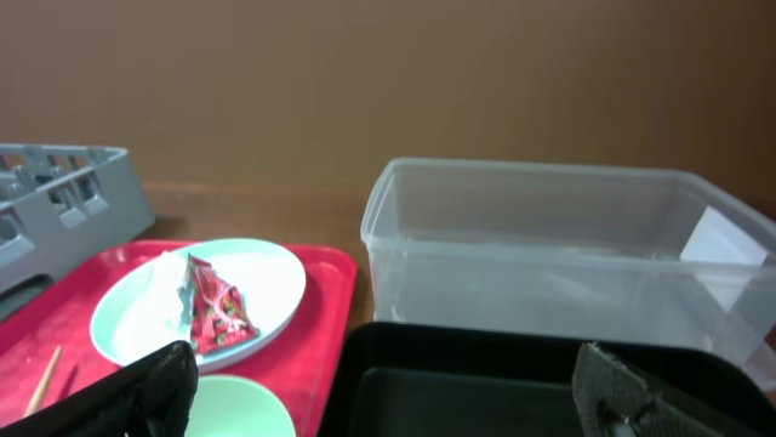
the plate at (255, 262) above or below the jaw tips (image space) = Above.
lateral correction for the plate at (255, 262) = Left.
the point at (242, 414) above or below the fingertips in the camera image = Below.
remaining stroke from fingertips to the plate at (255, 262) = 29.4 centimeters.
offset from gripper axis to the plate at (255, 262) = Left: 14.2 centimeters, down: 15.0 centimeters.
